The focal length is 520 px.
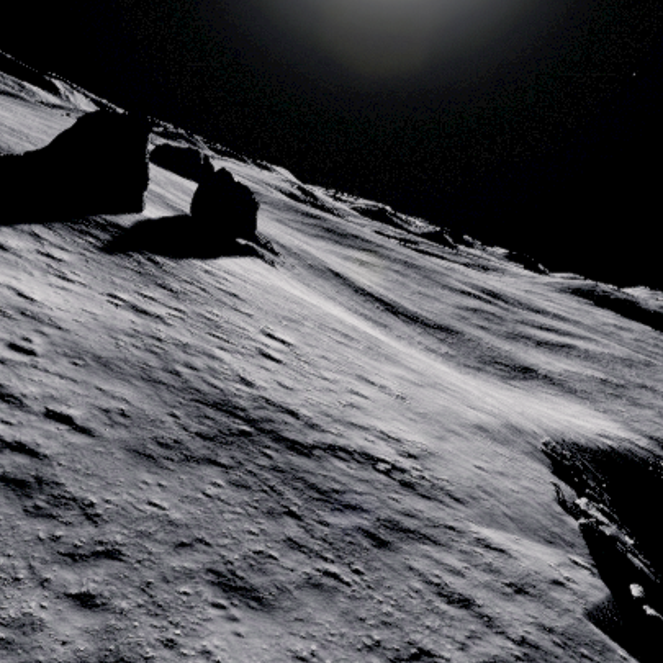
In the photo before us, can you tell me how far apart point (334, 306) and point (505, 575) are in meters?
41.2

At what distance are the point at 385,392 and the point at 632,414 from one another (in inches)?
2361

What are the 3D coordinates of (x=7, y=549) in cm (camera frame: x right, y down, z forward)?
(-507, 347, 827)

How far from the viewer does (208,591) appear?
884 centimetres

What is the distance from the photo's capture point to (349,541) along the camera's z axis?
11.5 metres

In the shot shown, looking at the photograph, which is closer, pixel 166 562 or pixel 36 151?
pixel 166 562

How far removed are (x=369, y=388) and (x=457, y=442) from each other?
439cm

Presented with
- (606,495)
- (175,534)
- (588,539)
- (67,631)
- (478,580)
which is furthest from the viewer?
(606,495)

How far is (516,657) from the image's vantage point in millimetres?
9709

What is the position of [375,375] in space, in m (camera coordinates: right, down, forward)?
(2.18, 2.25, 24.92)

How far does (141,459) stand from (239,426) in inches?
136

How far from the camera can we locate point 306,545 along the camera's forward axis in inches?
428

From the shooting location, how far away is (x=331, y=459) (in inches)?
584

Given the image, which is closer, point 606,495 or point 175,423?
point 175,423

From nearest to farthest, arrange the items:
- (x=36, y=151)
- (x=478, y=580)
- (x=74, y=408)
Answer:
(x=478, y=580) → (x=74, y=408) → (x=36, y=151)

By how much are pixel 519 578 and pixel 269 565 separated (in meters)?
6.61

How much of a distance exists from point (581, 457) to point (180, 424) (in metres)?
32.8

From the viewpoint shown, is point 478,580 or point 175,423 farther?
point 175,423

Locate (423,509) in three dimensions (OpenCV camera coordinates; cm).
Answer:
(256, 501, 1402)

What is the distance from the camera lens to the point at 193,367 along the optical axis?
1717 cm

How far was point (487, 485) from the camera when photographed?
17.3m

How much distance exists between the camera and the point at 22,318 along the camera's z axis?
1605 centimetres

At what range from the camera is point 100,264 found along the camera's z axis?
79.9ft
